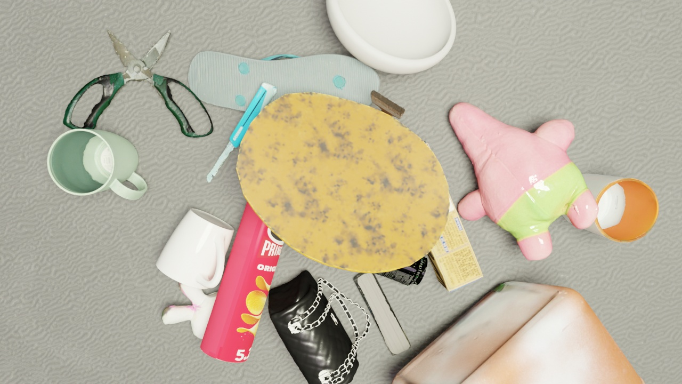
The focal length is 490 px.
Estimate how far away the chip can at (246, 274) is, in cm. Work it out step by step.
Edges: (263, 223), (220, 360)
Physical size across the view ≈ 19.9 cm
Size in the image = √((263 − 220)² + (360 − 223)²) = 144 px
Distance = focal length × physical size ÷ size in the image = 490 × 19.9 ÷ 144 = 67.7 cm
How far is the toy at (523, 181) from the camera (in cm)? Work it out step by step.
Edges: (543, 123), (543, 259)
Physical size across the view ≈ 18.4 cm
Size in the image = 259 − 123 = 136 px
Distance = focal length × physical size ÷ size in the image = 490 × 18.4 ÷ 136 = 66.3 cm
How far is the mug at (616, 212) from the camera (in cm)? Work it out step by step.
Edges: (582, 174), (652, 227)
Physical size across the view ≈ 11.9 cm
Size in the image = √((652 − 582)² + (227 − 174)²) = 88 px
Distance = focal length × physical size ÷ size in the image = 490 × 11.9 ÷ 88 = 66.3 cm
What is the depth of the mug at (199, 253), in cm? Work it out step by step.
Edges: (214, 216), (180, 283)
Physical size across the view ≈ 10.4 cm
Size in the image = √((214 − 180)² + (283 − 216)²) = 75 px
Distance = focal length × physical size ÷ size in the image = 490 × 10.4 ÷ 75 = 67.9 cm
